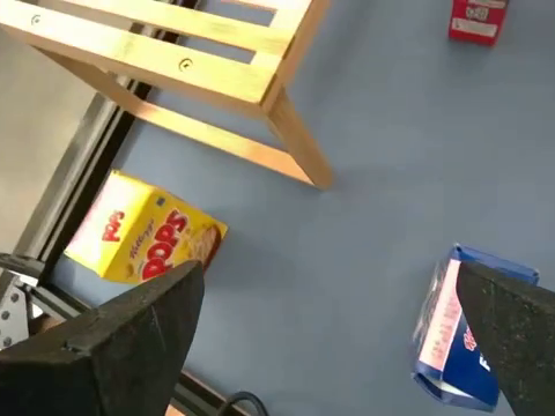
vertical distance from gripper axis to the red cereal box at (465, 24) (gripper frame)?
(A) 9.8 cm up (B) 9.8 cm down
A
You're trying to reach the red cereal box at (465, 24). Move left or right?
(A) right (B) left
A
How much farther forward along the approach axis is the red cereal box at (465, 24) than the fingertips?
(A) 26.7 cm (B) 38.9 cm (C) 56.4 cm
A
